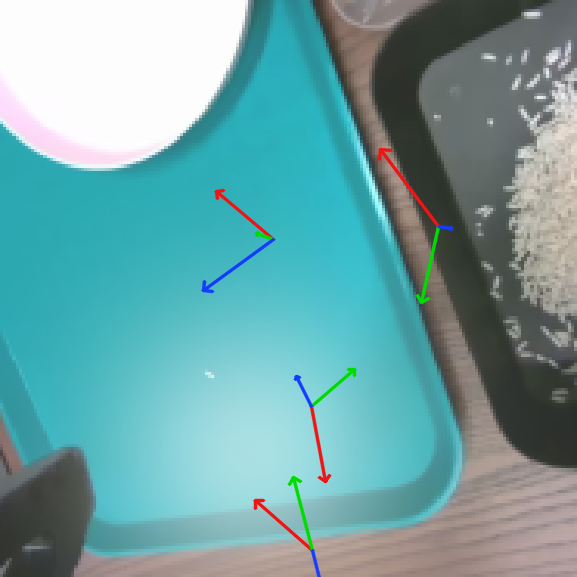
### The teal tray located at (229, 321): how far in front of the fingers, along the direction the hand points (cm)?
18.5 cm.

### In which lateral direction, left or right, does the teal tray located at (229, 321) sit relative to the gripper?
From what I can see, left.

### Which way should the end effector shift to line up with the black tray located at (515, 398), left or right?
Right for the black tray located at (515, 398).

